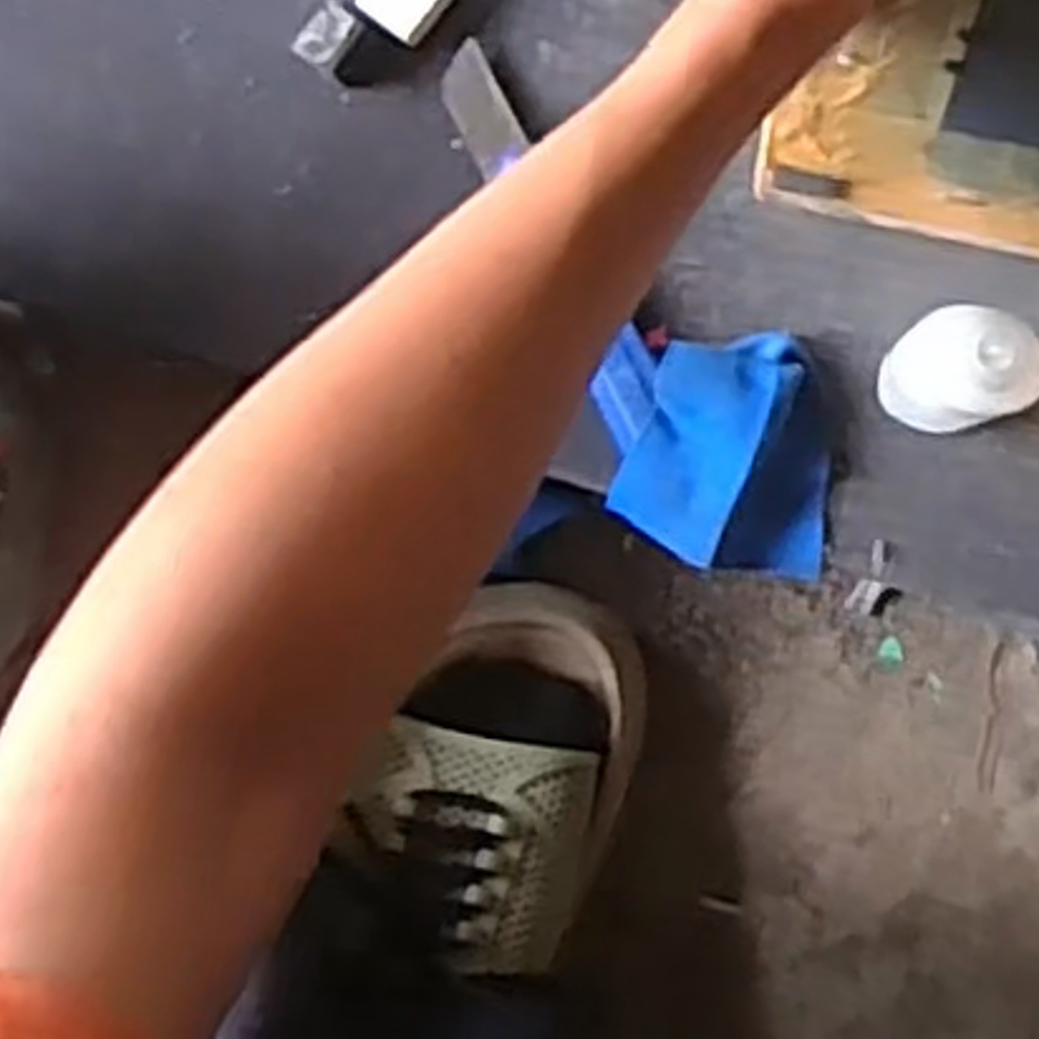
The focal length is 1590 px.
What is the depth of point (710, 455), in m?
0.50
